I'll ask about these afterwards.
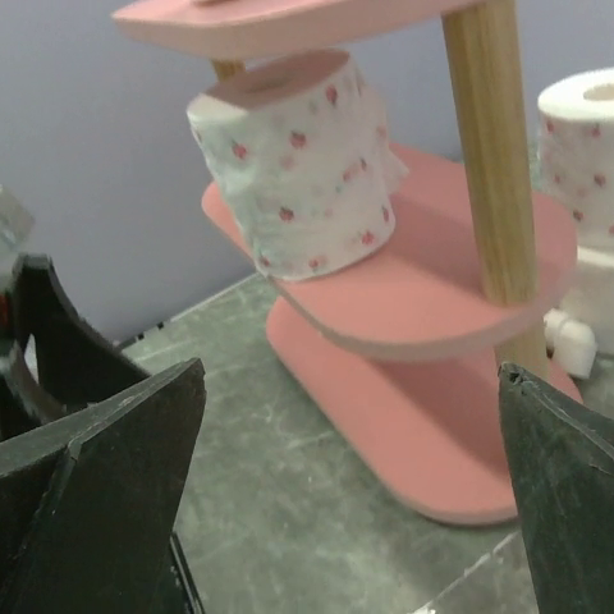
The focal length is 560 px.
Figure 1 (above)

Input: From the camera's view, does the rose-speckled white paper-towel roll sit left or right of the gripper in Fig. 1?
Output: right
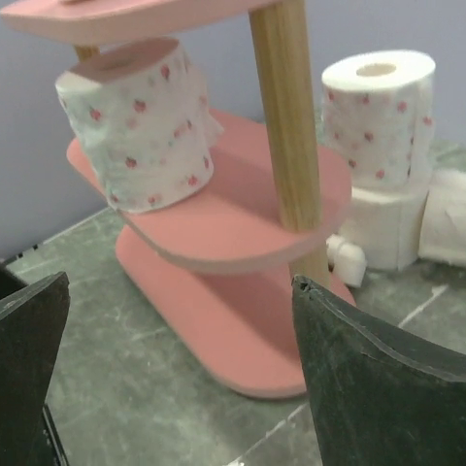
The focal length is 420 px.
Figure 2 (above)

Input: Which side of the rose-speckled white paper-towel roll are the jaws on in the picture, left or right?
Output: left
